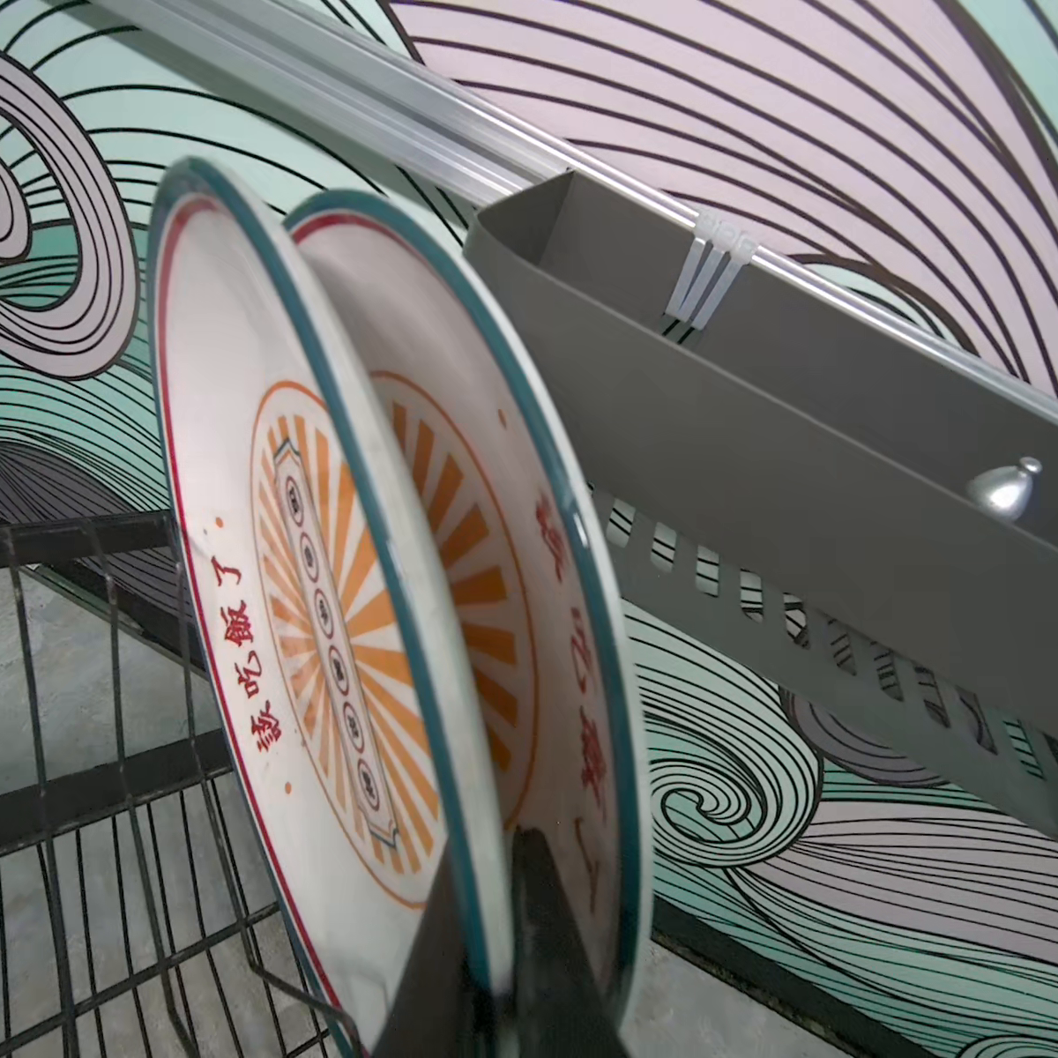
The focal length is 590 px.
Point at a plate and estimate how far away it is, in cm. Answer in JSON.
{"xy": [532, 479], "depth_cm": 8.5}
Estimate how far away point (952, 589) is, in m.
0.125
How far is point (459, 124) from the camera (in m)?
0.227
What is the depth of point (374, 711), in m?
0.156
